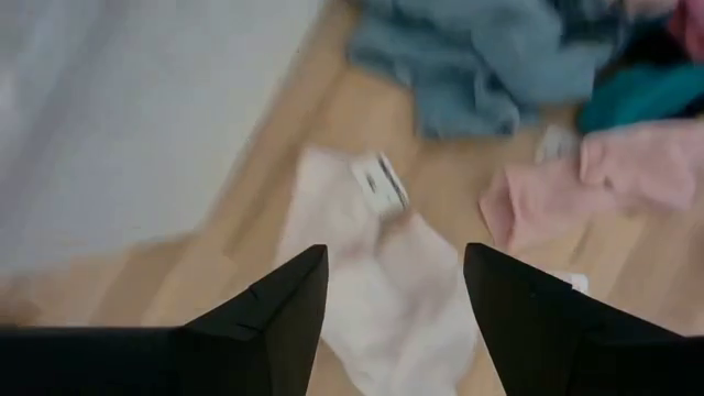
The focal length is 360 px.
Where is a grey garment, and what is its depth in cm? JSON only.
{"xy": [485, 59], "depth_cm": 30.9}
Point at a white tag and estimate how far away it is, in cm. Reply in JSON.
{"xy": [375, 175], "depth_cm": 34.0}
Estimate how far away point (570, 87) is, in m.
0.315
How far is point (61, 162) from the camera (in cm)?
34.1
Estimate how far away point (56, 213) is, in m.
0.337
